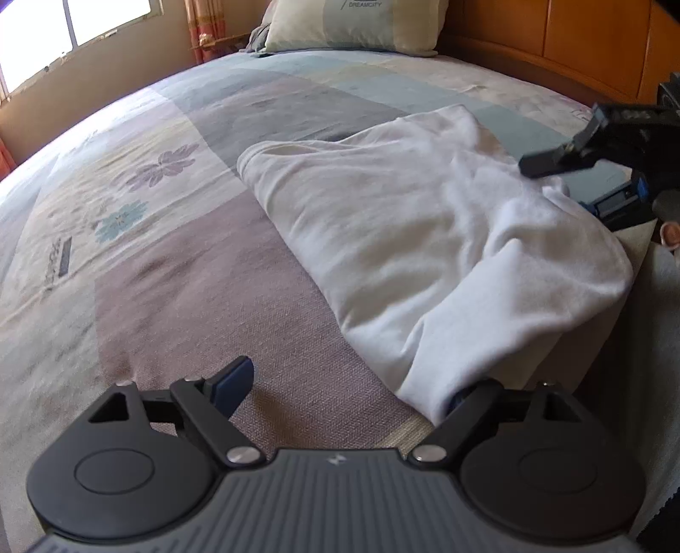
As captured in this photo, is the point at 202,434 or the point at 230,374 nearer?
the point at 202,434

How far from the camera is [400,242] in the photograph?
0.168 m

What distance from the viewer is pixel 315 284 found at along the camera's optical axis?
195 millimetres

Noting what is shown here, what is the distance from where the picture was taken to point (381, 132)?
0.249m

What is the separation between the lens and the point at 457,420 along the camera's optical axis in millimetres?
70

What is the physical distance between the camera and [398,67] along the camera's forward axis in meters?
0.566

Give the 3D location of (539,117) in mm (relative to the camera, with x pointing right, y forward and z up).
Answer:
(324, 372, 266)

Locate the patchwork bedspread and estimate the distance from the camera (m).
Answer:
(169, 277), 0.215 m

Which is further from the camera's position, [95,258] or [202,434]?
[95,258]

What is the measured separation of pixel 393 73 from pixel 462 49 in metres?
0.349

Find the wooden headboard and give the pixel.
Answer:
[552,43]

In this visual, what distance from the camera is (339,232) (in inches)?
7.02

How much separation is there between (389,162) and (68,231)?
38.6 cm

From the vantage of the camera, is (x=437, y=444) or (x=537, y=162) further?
(x=537, y=162)

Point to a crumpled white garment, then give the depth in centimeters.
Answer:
[425,238], 17.0 centimeters

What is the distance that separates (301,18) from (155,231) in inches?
37.33

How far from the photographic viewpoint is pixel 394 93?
0.438 meters

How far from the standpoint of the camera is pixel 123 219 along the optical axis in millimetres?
282

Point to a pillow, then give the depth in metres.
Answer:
[352, 21], 0.665 metres

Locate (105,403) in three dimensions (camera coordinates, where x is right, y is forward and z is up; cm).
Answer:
(-6.8, 6.9, -3.5)

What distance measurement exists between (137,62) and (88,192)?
2193 millimetres
